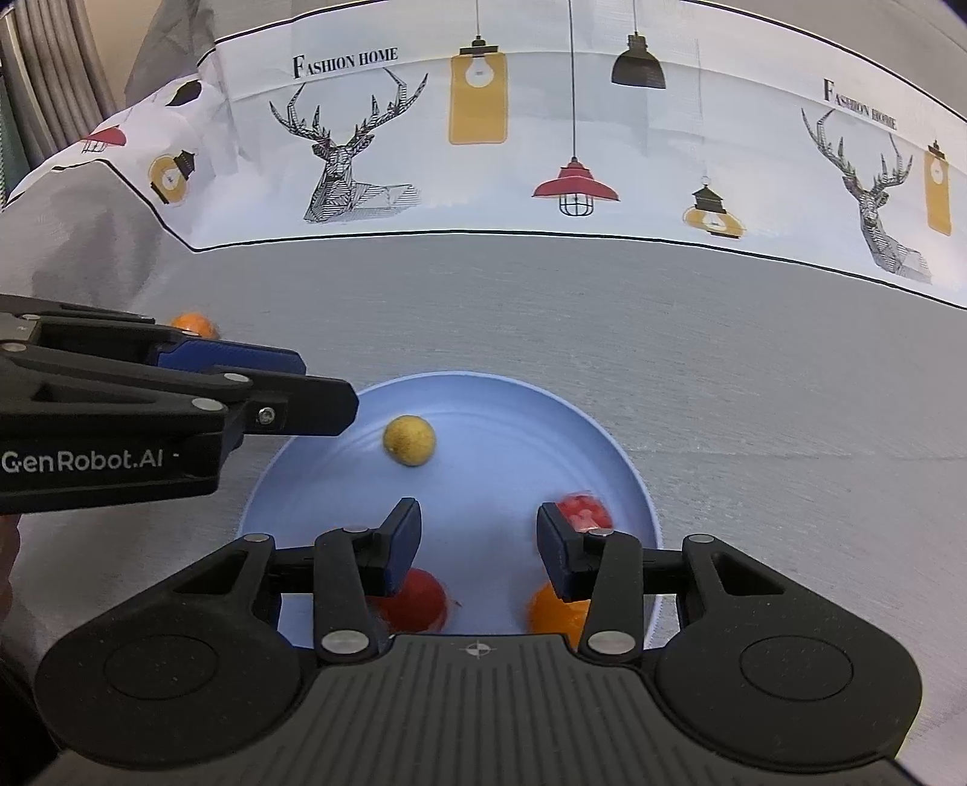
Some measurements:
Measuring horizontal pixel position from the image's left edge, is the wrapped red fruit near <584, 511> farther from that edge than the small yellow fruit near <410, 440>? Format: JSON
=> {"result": "yes"}
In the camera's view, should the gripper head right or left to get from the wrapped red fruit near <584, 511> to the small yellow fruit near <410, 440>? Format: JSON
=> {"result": "left"}
